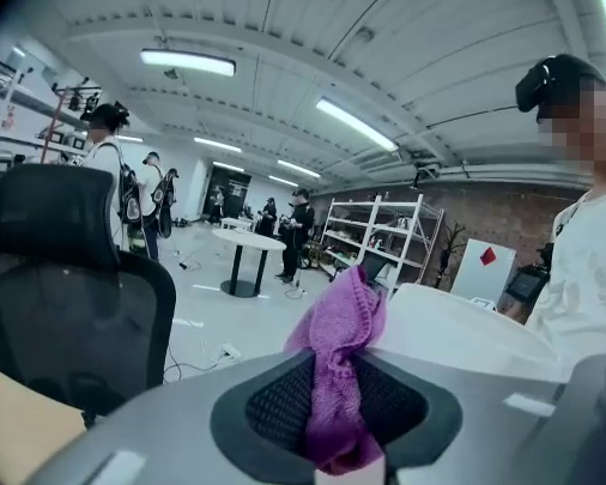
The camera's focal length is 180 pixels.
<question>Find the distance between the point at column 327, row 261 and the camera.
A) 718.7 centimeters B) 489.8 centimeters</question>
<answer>B</answer>
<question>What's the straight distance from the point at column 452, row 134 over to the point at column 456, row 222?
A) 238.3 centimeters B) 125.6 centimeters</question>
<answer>B</answer>
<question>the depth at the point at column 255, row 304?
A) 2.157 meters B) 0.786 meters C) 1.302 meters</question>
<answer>A</answer>
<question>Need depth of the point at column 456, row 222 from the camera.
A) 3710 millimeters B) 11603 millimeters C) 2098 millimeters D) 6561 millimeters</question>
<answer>C</answer>
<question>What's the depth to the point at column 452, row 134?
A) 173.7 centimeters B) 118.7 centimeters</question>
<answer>A</answer>
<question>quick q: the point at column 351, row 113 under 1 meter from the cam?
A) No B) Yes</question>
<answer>A</answer>
